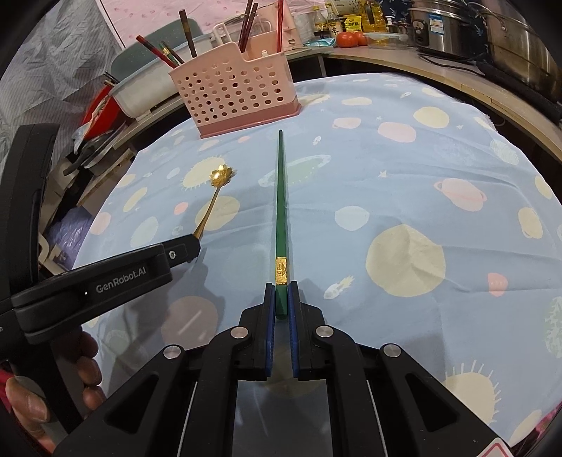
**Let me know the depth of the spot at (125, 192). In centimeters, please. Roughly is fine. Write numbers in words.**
Thirty-two centimetres.

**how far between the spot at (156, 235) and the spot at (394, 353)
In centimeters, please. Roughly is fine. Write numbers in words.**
Twenty-three centimetres.

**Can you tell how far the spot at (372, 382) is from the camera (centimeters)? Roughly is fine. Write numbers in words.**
Six centimetres.

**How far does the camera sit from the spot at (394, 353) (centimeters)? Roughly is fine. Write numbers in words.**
Six centimetres.

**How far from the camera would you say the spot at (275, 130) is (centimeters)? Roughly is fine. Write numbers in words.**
Twenty-seven centimetres.

